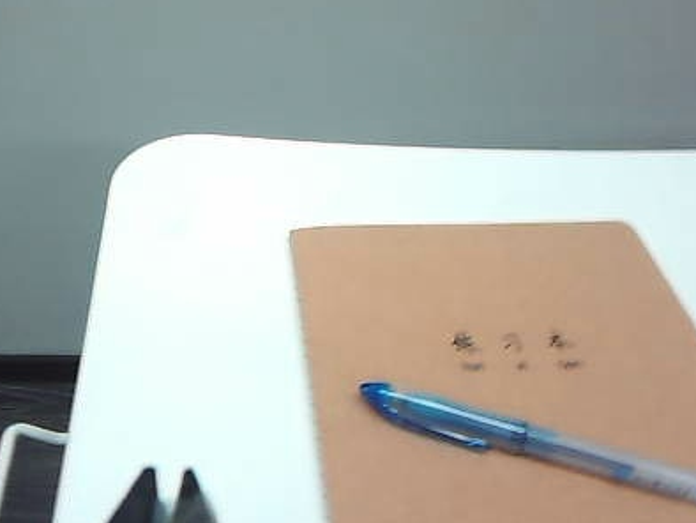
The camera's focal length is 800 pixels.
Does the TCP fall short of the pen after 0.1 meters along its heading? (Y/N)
Y.

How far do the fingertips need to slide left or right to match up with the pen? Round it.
0.13 meters to the right.

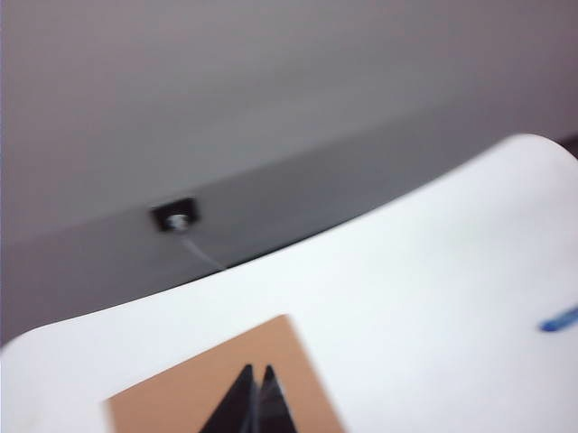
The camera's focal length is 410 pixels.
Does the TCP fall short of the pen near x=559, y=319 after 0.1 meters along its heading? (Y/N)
Y.

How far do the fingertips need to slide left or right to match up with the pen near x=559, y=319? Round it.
0.28 meters to the right.

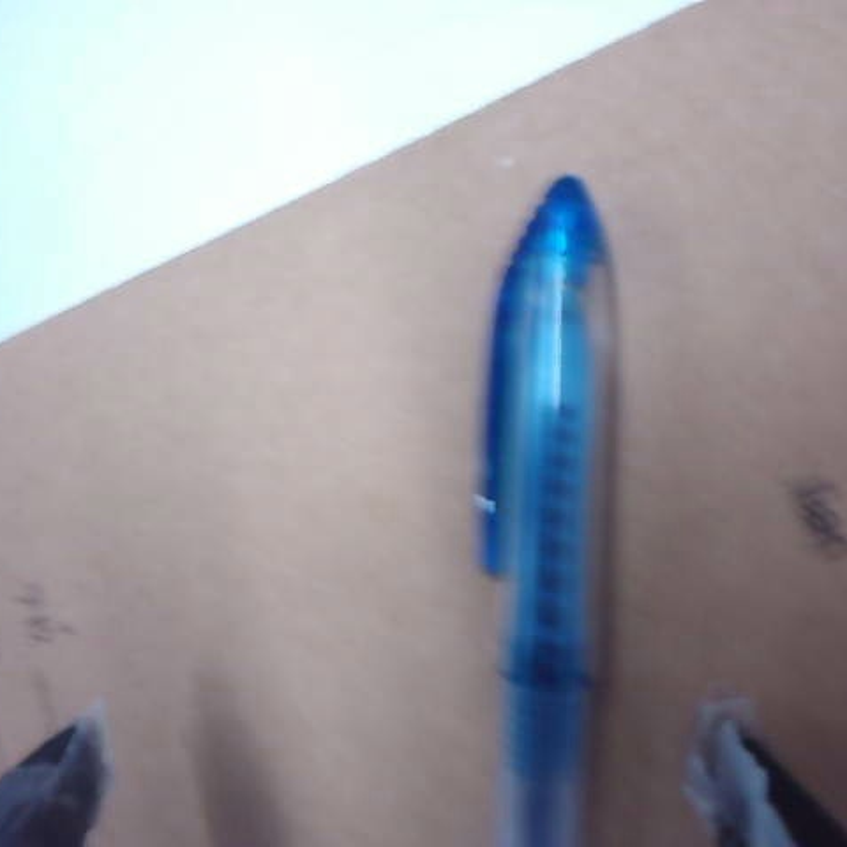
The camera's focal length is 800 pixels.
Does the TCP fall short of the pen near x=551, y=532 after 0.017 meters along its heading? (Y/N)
Y.

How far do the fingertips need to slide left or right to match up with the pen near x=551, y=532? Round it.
0.02 meters to the right.

